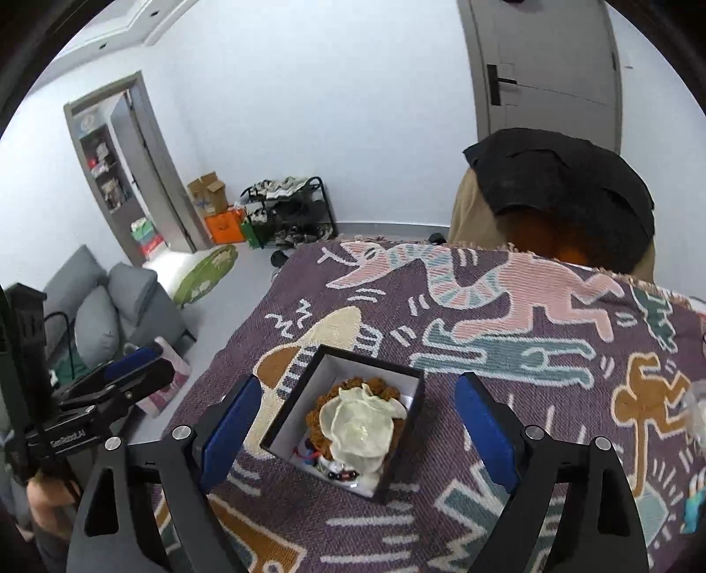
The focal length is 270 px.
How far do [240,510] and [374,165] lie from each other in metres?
1.720

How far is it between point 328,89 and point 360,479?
1.752m

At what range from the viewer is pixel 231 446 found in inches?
3.08

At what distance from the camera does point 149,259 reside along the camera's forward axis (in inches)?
106.73

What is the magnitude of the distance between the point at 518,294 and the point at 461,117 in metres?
1.308

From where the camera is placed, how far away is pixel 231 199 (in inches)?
84.48

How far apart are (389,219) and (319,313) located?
61.27 inches

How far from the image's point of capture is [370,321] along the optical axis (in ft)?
1.139

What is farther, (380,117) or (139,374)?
(380,117)

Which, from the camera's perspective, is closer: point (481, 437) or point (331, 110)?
point (481, 437)

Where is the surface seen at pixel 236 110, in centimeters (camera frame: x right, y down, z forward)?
(-88.2, -140.9, 146.5)

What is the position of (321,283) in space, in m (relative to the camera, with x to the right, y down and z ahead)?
(-0.056, -0.032, 0.421)

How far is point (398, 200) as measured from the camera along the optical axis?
1.658 meters

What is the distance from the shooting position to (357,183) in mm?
1662

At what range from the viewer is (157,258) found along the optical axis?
109.02 inches

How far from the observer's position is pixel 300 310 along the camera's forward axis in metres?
0.388

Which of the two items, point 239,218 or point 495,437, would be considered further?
point 239,218

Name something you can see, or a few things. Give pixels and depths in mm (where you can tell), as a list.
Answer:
- brown bead bracelet (384, 387)
- black box (304, 385): 240 mm
- patterned purple blanket (507, 308): 311 mm
- pale fabric flower (359, 425): 199 mm
